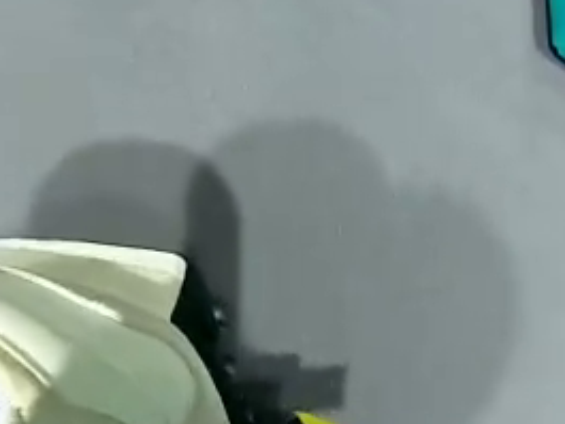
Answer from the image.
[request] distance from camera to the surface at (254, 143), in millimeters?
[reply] 152
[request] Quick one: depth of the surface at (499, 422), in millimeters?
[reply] 166
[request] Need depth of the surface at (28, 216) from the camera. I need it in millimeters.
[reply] 135
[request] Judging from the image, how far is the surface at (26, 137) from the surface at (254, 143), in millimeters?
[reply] 79
